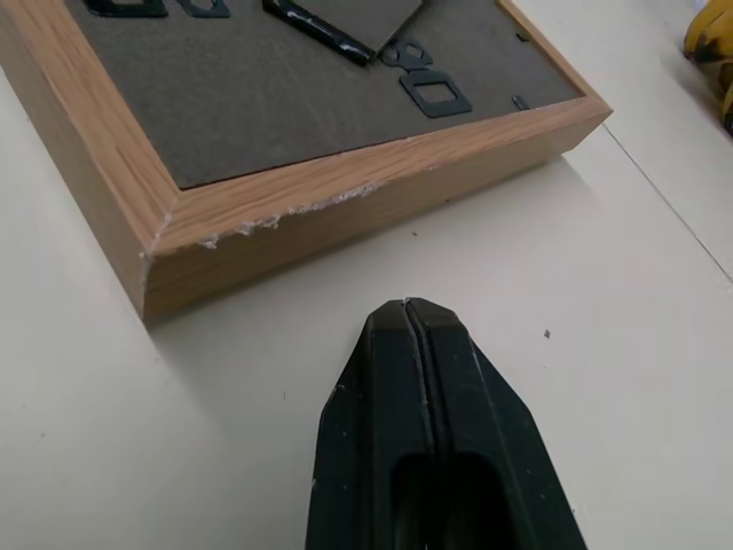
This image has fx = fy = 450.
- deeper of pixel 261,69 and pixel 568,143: Pixel 568,143
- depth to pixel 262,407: 8.5 centimetres
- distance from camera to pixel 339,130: 10.0 centimetres
